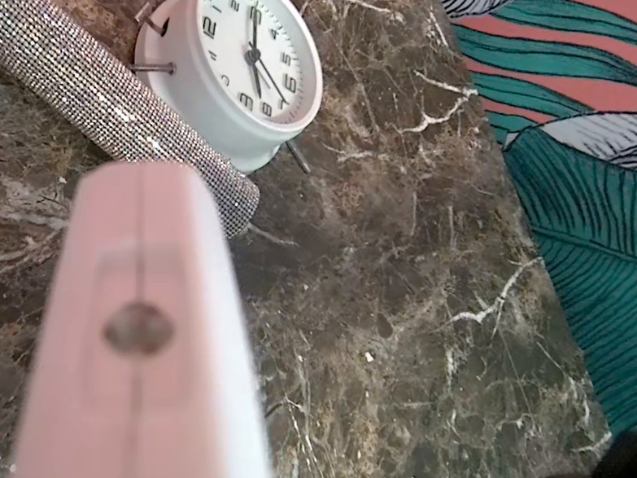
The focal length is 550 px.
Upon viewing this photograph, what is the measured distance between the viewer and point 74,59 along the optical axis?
0.239m

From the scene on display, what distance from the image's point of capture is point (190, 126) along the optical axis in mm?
289

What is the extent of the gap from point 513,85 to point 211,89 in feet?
1.689

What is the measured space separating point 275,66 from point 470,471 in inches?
12.33

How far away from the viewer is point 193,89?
0.959 ft

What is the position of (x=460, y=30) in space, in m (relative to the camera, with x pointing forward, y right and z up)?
(0.743, 0.161, 0.241)

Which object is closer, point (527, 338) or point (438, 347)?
point (438, 347)

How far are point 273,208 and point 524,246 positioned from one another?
0.346 m

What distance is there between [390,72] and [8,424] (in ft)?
1.441

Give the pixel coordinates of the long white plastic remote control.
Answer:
[134,464]

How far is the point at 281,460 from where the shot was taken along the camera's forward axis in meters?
0.325

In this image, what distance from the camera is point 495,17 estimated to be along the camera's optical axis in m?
0.718

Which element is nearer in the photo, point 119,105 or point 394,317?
point 119,105

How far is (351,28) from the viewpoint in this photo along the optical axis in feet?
1.679

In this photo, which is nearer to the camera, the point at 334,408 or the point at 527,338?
the point at 334,408

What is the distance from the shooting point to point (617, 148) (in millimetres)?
675

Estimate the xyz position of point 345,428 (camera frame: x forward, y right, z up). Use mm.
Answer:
(372, 12, -112)

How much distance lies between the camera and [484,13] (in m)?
0.725
